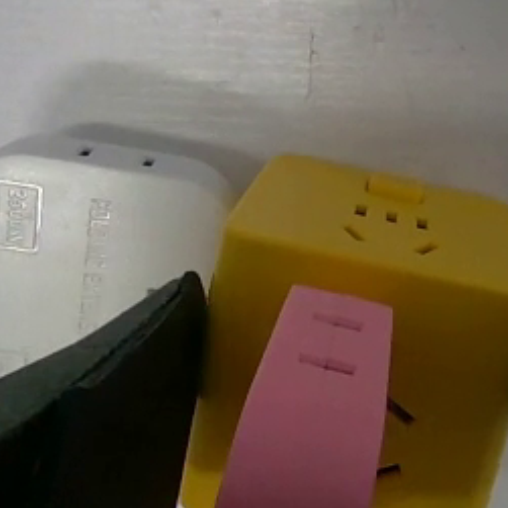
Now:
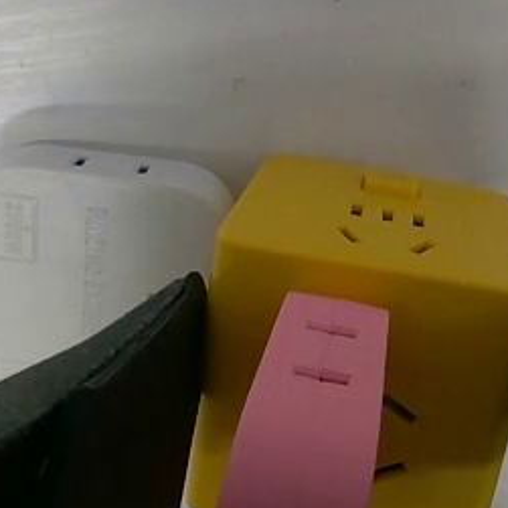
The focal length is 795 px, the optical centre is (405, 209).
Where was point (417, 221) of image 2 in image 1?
moved
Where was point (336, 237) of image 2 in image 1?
moved
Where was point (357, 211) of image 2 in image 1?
moved
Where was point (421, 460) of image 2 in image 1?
moved
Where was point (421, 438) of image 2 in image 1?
moved
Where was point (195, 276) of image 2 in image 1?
on the gripper
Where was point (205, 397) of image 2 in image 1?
on the gripper
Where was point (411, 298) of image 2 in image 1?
moved
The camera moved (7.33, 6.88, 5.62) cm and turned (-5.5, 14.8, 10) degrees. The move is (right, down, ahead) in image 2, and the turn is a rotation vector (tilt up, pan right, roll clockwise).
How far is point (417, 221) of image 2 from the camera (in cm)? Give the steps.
Same point in image 1: it moved, so can't triangulate
Depth by eye: about 16.2 cm
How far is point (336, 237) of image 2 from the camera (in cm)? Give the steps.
Same point in image 1: it moved, so can't triangulate
Depth by eye: about 14.2 cm
